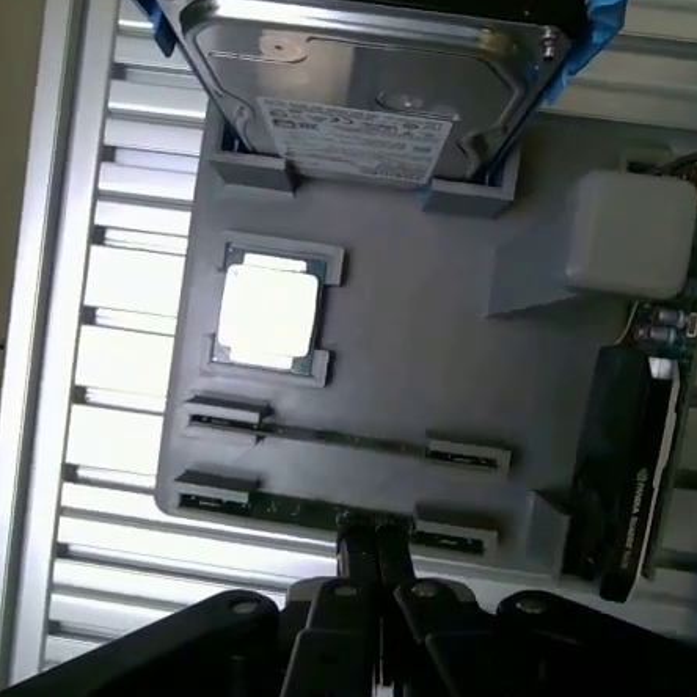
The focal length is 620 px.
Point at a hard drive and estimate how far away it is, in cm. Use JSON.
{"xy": [407, 87], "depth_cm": 16.7}
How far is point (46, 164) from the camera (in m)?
0.295
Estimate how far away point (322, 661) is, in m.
0.084
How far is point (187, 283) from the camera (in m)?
0.292
